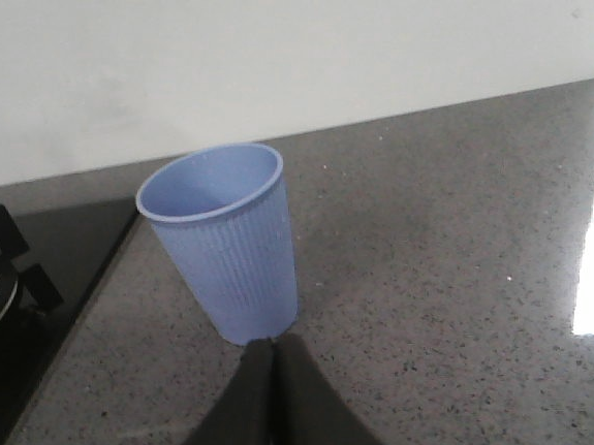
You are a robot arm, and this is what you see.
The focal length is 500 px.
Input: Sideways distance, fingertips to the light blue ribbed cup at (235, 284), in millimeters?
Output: 22 mm left, roughly.
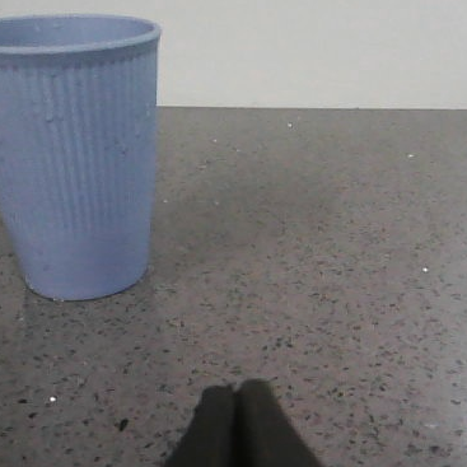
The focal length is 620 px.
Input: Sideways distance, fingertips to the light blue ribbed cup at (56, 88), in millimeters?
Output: 63 mm left, roughly.
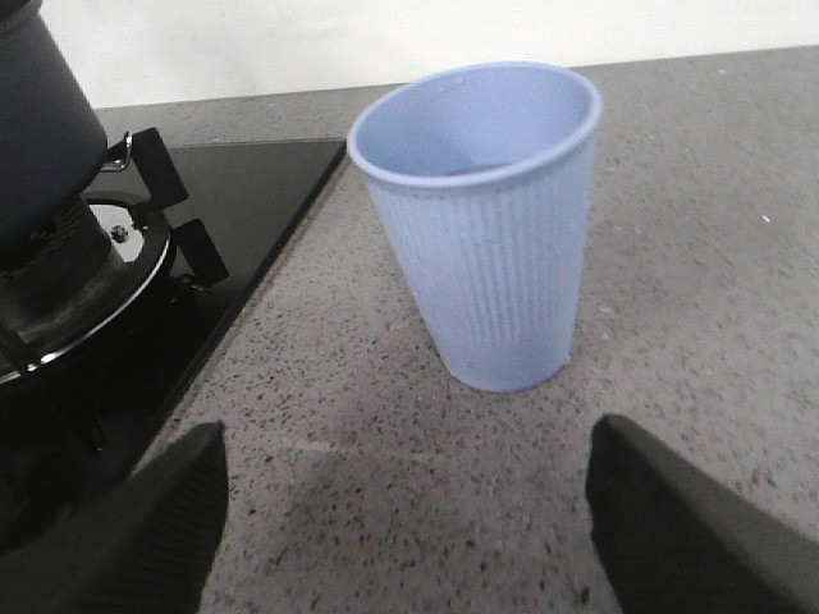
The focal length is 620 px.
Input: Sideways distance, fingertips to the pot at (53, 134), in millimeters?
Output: 170 mm left, roughly.
